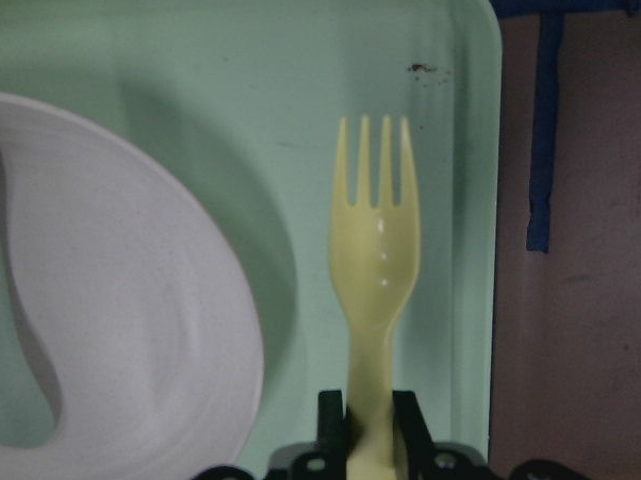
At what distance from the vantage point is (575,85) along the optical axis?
202 mm

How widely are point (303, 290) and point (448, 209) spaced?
0.236ft

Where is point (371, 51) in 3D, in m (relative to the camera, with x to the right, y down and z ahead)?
(0.020, -0.073, 0.193)

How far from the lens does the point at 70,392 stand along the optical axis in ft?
0.737

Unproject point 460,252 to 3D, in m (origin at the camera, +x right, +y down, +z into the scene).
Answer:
(0.062, 0.006, 0.217)

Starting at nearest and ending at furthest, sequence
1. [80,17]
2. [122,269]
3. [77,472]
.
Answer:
[80,17]
[122,269]
[77,472]

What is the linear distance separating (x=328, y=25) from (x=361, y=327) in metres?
0.116

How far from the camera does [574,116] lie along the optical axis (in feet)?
0.674

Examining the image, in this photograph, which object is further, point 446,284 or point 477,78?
point 446,284

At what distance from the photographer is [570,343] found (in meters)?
0.235

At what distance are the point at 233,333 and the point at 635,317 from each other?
0.621ft

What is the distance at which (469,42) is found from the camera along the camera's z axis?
19.1 cm

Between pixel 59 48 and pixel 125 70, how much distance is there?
0.082 feet

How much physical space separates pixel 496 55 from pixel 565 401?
170 millimetres

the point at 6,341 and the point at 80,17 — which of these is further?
the point at 6,341

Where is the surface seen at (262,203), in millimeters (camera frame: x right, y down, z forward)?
(-24, -15, 207)

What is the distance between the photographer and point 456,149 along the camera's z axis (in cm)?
20.4

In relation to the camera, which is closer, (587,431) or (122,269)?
(122,269)

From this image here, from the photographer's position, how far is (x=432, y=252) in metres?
0.217

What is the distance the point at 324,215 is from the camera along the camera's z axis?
0.210m

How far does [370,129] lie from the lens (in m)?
0.197

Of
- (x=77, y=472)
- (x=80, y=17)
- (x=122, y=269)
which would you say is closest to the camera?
(x=80, y=17)

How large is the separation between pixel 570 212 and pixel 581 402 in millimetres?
100
